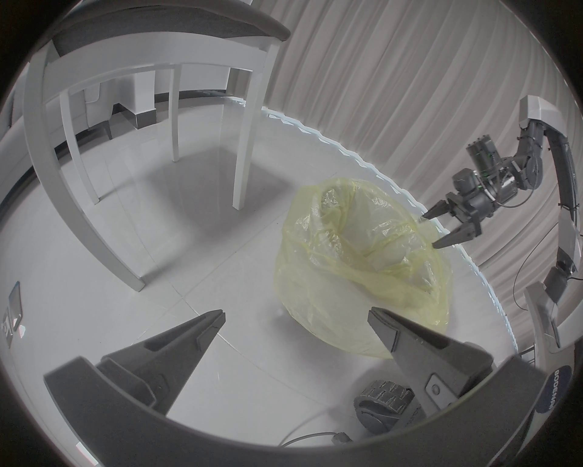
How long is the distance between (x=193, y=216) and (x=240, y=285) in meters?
0.236

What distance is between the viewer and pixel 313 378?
24.9 cm

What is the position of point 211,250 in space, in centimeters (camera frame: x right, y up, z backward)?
(-19.3, -4.0, -35.2)

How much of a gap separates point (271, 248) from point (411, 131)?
4.442 feet

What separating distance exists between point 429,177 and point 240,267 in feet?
4.893

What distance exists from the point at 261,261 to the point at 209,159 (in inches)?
19.75

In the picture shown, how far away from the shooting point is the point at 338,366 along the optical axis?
0.276m

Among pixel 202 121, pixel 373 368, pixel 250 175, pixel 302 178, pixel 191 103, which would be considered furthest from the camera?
pixel 191 103

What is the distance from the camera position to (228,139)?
0.726 metres

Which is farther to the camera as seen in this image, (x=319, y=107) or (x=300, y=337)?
(x=319, y=107)

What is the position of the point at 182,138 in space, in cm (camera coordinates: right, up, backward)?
(-55.7, 48.8, -61.8)

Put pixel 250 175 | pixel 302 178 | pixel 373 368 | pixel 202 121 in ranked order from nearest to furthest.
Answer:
pixel 373 368 → pixel 250 175 → pixel 302 178 → pixel 202 121

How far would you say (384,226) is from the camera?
260 millimetres

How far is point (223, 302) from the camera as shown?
294 mm

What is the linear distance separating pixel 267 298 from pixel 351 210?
25.0 cm

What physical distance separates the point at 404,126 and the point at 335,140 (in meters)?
0.594

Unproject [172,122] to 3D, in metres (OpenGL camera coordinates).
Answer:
(-0.409, 0.380, -0.380)

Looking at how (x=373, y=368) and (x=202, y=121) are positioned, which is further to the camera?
(x=202, y=121)

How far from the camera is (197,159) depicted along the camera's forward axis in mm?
543

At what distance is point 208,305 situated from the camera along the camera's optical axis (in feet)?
0.916

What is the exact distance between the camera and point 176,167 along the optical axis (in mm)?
478

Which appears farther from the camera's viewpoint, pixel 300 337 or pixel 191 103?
pixel 191 103

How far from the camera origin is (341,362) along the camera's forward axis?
0.283 m
